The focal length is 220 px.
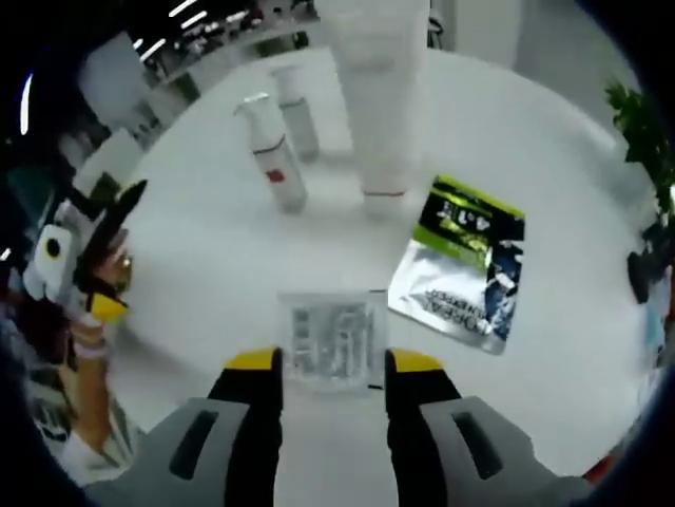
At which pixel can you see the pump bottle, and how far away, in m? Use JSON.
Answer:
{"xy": [274, 153], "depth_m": 0.171}

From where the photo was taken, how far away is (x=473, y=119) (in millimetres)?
294

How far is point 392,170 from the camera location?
0.17 m

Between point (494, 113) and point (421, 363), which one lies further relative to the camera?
point (494, 113)

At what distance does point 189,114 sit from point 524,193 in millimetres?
872

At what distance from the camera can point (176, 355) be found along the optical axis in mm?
182

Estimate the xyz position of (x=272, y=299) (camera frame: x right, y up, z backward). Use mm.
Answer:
(-58, -43, -200)

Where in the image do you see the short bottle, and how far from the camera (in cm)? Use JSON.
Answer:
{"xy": [296, 118], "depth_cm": 21.9}

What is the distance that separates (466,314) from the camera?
165mm

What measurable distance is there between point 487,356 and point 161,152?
0.74 meters

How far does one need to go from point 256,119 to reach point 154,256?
0.832 feet

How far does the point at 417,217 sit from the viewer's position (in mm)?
218

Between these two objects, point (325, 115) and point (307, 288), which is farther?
point (325, 115)

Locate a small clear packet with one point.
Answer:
(332, 336)

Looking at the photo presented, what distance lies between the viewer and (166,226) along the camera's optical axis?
0.893 feet

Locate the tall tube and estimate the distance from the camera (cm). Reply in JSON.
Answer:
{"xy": [380, 106], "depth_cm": 12.0}

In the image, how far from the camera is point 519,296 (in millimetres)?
163

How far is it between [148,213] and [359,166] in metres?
0.38

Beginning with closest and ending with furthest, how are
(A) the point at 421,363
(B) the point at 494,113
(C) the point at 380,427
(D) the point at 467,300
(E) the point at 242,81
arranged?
(A) the point at 421,363 < (C) the point at 380,427 < (D) the point at 467,300 < (B) the point at 494,113 < (E) the point at 242,81

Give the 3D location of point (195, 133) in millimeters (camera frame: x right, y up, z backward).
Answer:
(-337, 289, -406)

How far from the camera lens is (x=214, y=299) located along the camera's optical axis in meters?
0.21
